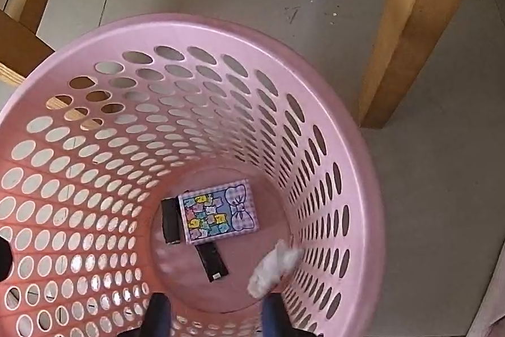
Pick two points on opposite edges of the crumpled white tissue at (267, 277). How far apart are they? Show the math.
Real size ≈ 6.7 cm
Edge pixels: (251, 296), (293, 247)
Apparent size = √((293 - 251)² + (296 - 247)²) = 65 px
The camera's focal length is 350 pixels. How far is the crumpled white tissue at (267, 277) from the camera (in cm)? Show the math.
Depth = focal length · real size / apparent size = 350 · 6.7 / 65 = 36.1 cm
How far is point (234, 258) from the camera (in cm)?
36.4
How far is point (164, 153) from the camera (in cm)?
33.7
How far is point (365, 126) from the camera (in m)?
0.345
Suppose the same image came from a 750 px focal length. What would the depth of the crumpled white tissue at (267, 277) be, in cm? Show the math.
Depth = focal length · real size / apparent size = 750 · 6.7 / 65 = 77.3 cm
